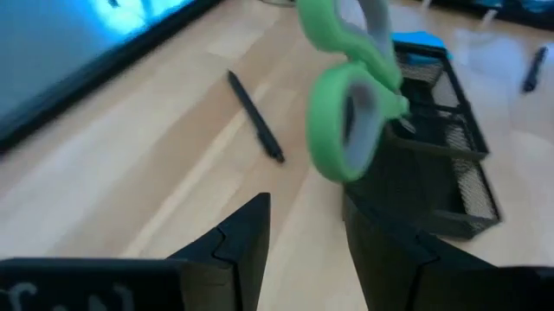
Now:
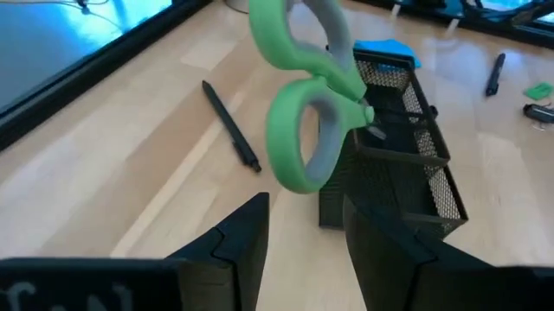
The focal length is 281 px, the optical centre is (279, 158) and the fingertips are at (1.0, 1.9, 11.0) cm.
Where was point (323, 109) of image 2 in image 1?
[361, 95]
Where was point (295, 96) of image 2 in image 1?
[336, 80]
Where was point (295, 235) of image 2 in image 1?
[318, 229]
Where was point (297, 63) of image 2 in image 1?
[339, 46]
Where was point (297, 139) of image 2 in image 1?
[338, 124]
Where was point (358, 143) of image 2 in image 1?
[392, 134]
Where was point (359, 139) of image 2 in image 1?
[392, 130]
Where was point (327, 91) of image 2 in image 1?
[367, 76]
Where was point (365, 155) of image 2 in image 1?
[399, 147]
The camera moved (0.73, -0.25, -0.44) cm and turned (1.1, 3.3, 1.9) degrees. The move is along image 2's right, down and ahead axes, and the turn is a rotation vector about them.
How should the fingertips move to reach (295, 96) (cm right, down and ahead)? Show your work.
Match in image 1: (336, 80)
Lens distortion: small
Without the rotation = (336, 80) rotated by (-1.1, -3.3, -1.9) degrees = (317, 85)
Disparity in x = 317 - 295 = 22 px
Pixels from centre = 317 - 279 = 38 px
Depth = (focal length * move right - pixels from centre * move ahead) / disparity = (281 * 0.73 - 38 * (-0.44)) / 22 = (205.13 - (-16.72)) / 22 = 221.85 / 22 = 10.1 cm
Right of the camera = (x - centre x) * depth / focal length = (295 - 279) * 10.1 / 281 = 0.6 cm
Down from the camera = (y - centre y) * depth / focal length = (96 - 158) * 10.1 / 281 = -2.2 cm
Offset = (right, down, depth) - fingertips = (0.6, -2.2, 10.1) - (1.0, 1.9, 11.0) = (-0.4, -4.1, -0.9) cm
If I closed now, would that point be between the fingertips? no
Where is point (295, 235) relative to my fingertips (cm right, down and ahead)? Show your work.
Match in image 1: (318, 229)
Lens distortion: small
Without the rotation = (318, 229) rotated by (-1.1, -3.3, -1.9) degrees = (304, 233)
Disparity in x = 304 - 295 = 9 px, too small to triangulate
Depth ≈ 22.1 cm
Right of the camera = (x - centre x) * depth / focal length = (295 - 279) * 22.1 / 281 = 1.3 cm
Down from the camera = (y - centre y) * depth / focal length = (235 - 158) * 22.1 / 281 = 6.1 cm
Offset = (right, down, depth) - fingertips = (1.3, 6.1, 22.1) - (1.0, 1.9, 11.0) = (0.3, 4.2, 11.1) cm
If I closed now, would that point be between the fingertips? no
